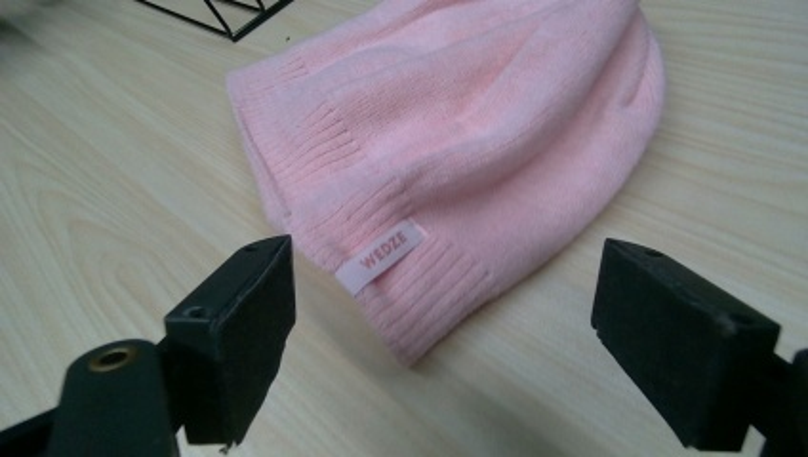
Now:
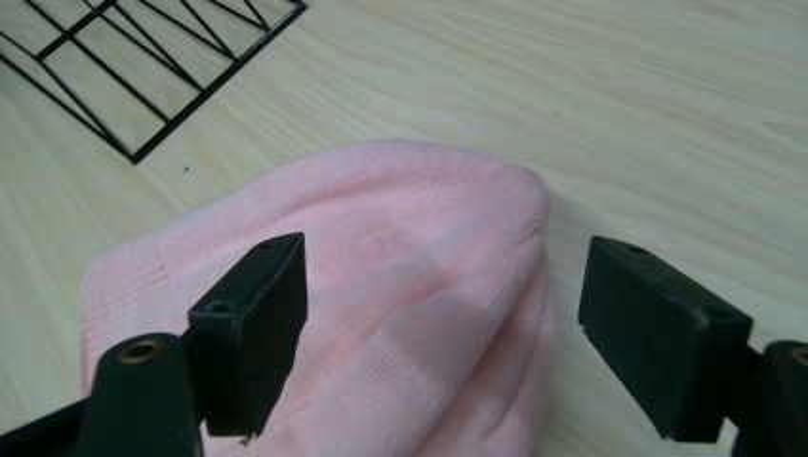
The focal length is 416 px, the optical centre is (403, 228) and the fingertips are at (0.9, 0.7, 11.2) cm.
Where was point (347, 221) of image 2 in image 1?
[475, 11]
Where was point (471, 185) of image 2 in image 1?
out of view
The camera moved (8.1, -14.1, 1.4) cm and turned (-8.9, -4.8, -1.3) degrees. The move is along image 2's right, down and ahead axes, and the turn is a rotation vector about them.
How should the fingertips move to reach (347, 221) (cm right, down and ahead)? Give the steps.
In image 1: (475, 11)
Lens distortion: small
Without the rotation = (475, 11) rotated by (8.9, 4.8, 1.3) degrees = (527, -83)
Parallax in y = -83 − 221 = -304 px
Pixels from centre = -83 − 228 = -311 px
Depth = (focal length × move down − pixels from centre × move ahead) / parallax = (416 × (-14.1) − (-311) × 1.4) / (-304) = (-5865.6 − (-435.4)) / (-304) = -5430.2 / (-304) = 17.9 cm
Right of the camera = (x − centre x) × depth / focal length = (347 − 403) × 17.9 / 416 = -2.4 cm
Down from the camera = (y − centre y) × depth / focal length = (221 − 228) × 17.9 / 416 = -0.3 cm
From the fingertips = (right, down, depth) − fingertips = (-2.4, -0.3, 17.9) − (0.9, 0.7, 11.2) = (-3.3, -1.0, 6.7) cm
Between the fingers? no
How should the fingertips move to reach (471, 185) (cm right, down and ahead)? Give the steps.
In image 1: out of view, so can't triangulate
Depth ≈ 16.0 cm
Right of the camera = (x − centre x) × depth / focal length = (471 − 403) × 16.0 / 416 = 2.6 cm
Down from the camera = (y − centre y) × depth / focal length = (185 − 228) × 16.0 / 416 = -1.7 cm
From the fingertips = (right, down, depth) − fingertips = (2.6, -1.7, 16.0) − (0.9, 0.7, 11.2) = (1.7, -2.4, 4.8) cm
Between the fingers? no
